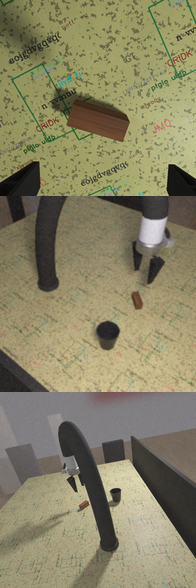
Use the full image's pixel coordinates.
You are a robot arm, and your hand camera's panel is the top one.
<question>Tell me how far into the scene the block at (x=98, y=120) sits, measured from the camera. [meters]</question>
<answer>The camera is separated from the block at (x=98, y=120) by 0.232 m.</answer>
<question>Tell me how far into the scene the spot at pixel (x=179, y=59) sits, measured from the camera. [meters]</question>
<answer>The camera is separated from the spot at pixel (x=179, y=59) by 0.250 m.</answer>
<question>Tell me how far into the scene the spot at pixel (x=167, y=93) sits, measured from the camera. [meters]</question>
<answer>The camera is separated from the spot at pixel (x=167, y=93) by 0.258 m.</answer>
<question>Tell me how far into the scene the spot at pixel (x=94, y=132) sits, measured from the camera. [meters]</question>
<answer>The camera is separated from the spot at pixel (x=94, y=132) by 0.235 m.</answer>
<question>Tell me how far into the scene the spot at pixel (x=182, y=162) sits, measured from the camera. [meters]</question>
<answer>The camera is separated from the spot at pixel (x=182, y=162) by 0.276 m.</answer>
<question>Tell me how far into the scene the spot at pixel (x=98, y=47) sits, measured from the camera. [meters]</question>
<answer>The camera is separated from the spot at pixel (x=98, y=47) by 0.248 m.</answer>
